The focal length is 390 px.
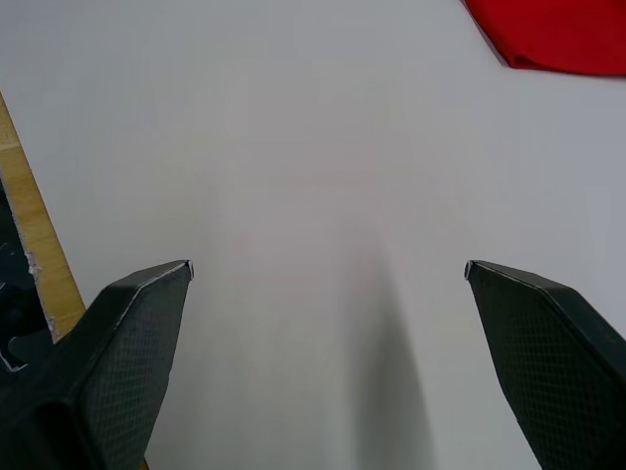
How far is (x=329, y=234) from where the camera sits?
0.14 metres

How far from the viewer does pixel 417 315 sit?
12.7 cm

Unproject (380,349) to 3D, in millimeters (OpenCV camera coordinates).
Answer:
(21, 35, 119)

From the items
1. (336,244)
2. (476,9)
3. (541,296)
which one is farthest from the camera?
(476,9)

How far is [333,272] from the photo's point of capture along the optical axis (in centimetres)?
13.1

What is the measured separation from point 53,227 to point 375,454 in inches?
4.80

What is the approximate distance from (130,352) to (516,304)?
7.3cm

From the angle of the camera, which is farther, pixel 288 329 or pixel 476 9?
pixel 476 9

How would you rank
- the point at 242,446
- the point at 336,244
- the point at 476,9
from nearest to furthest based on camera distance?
the point at 242,446
the point at 336,244
the point at 476,9

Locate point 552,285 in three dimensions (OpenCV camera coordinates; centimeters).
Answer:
(4.4, 0.9, 7.1)

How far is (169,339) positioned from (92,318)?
0.02 m

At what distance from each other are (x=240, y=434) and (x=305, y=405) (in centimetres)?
1.9

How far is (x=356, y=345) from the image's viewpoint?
119 mm

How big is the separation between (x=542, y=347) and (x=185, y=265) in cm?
7.9

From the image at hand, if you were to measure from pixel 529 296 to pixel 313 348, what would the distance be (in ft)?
0.21

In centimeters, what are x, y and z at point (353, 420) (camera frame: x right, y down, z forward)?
(1.1, 5.1, 10.7)

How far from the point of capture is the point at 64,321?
0.360 feet

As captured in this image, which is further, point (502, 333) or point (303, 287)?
point (303, 287)

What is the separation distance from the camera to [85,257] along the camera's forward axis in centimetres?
12.3

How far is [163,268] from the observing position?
9.2 cm

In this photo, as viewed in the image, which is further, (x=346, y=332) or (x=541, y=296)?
(x=346, y=332)

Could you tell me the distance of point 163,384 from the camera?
0.268 feet

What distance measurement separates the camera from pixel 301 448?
0.333ft
